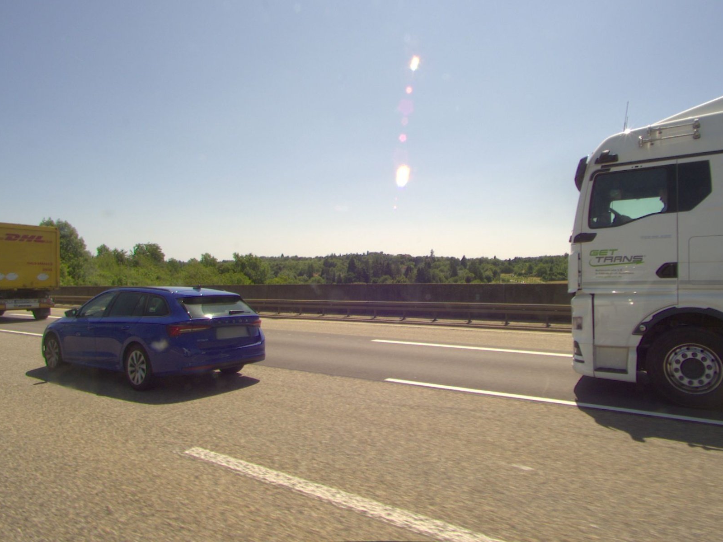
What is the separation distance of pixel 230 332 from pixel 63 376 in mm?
3370

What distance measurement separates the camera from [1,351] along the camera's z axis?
408 inches

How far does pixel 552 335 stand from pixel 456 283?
4.82 meters

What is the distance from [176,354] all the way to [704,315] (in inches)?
269

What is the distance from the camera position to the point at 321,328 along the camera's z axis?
49.2ft

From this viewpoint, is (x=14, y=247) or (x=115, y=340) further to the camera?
(x=14, y=247)

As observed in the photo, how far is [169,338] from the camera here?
20.0 feet

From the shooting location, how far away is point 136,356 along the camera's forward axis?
662 cm

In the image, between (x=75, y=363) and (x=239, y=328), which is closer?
(x=239, y=328)

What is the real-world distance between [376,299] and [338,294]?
6.77ft

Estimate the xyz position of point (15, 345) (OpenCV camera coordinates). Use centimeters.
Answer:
(-855, 178, 1138)

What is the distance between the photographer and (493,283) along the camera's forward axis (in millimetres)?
15993

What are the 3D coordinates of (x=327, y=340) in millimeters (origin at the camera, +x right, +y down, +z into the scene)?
(-880, 1779, 11787)

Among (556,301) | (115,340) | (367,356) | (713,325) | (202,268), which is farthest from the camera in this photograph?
(202,268)

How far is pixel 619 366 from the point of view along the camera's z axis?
5833 millimetres

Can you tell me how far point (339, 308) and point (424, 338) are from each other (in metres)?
8.35

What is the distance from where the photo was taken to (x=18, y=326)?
648 inches

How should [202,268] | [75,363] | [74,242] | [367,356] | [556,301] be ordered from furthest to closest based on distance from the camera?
[202,268]
[74,242]
[556,301]
[367,356]
[75,363]

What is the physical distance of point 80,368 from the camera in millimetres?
8164

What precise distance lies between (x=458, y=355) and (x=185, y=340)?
555cm

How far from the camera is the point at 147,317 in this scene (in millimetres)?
6572

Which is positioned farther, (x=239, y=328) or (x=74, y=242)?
(x=74, y=242)

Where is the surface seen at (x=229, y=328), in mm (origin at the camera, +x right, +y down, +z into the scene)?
(-1824, 767, 6269)
